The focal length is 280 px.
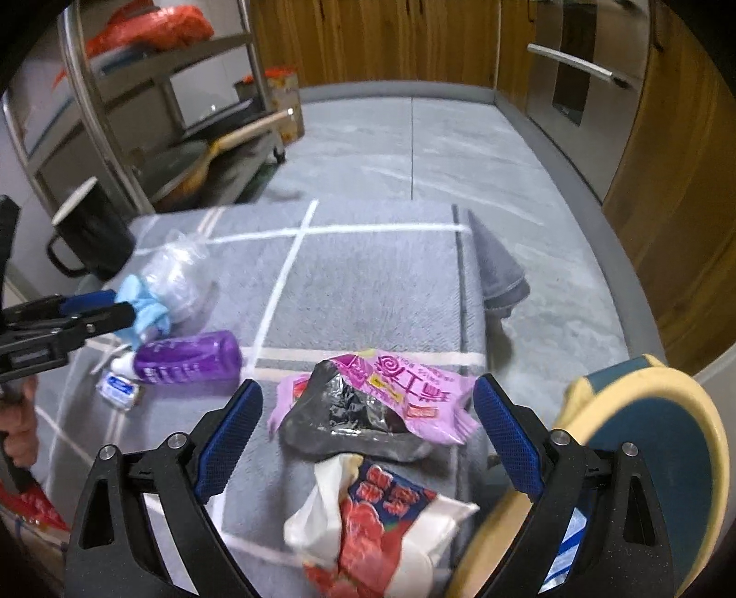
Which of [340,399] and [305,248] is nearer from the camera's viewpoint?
[340,399]

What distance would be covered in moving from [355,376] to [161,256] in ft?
0.609

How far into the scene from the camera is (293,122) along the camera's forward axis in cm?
84.4

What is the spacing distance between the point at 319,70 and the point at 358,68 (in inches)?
8.17

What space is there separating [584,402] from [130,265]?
17.16 inches

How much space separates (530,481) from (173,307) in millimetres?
234

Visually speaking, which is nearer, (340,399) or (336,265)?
(340,399)

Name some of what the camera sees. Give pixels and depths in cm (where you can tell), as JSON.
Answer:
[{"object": "metal rack", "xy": [94, 115]}, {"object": "pink wrapper", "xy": [414, 391], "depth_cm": 12.1}]

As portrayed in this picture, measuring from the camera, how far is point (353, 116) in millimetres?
1035

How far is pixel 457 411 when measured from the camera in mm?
112

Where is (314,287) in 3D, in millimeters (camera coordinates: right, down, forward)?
(-40, -12, 205)

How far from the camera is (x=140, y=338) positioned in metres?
0.152

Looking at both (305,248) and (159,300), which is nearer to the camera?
(159,300)

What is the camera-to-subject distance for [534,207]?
59.8 cm

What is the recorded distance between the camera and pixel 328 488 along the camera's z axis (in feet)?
0.311

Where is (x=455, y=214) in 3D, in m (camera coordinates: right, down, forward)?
(0.077, -0.079, 0.235)

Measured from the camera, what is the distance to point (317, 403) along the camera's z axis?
0.367ft

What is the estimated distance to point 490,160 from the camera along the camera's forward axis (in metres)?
0.737
